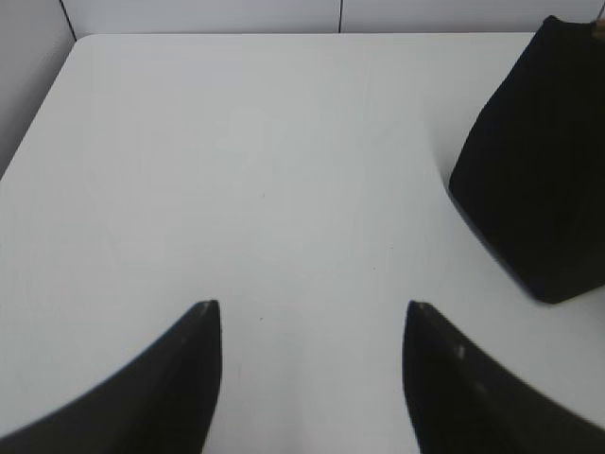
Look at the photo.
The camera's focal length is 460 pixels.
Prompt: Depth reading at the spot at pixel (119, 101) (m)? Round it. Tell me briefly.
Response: It's 0.53 m away.

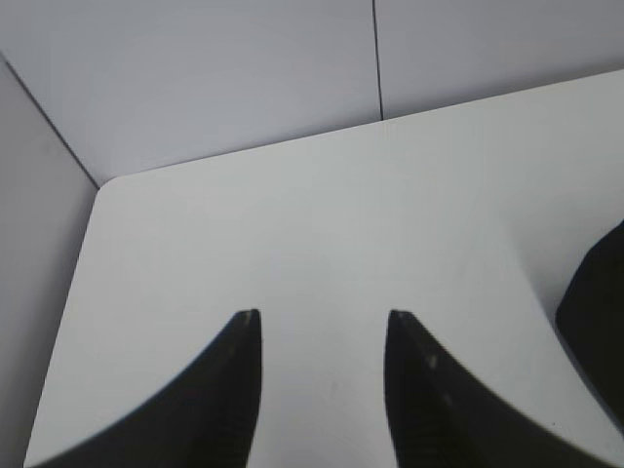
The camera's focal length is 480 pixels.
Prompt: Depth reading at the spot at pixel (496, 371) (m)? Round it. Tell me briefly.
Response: It's 0.35 m away.

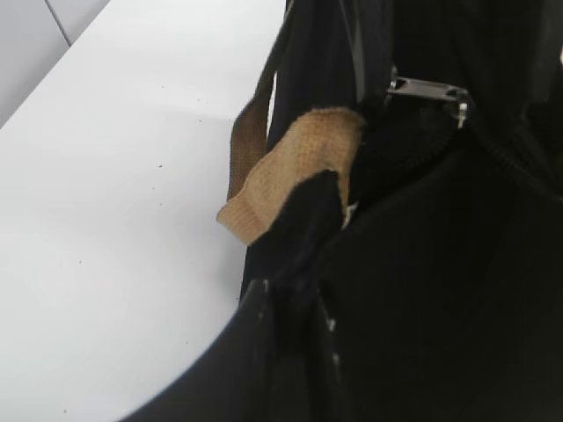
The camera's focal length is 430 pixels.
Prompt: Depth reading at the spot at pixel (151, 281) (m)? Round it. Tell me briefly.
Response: It's 0.29 m away.

